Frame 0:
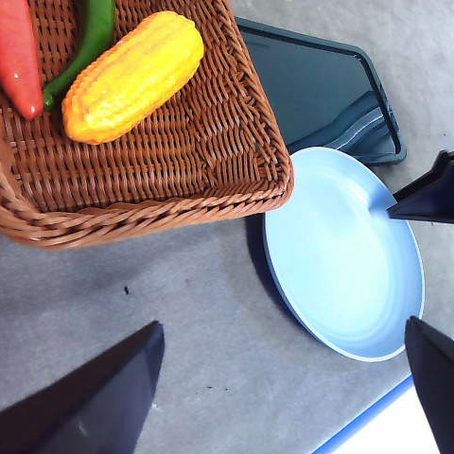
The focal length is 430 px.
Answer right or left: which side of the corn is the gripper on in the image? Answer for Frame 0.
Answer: right
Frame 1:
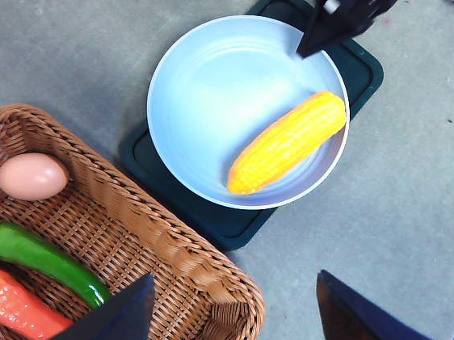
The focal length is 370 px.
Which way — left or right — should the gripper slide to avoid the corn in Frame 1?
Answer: left
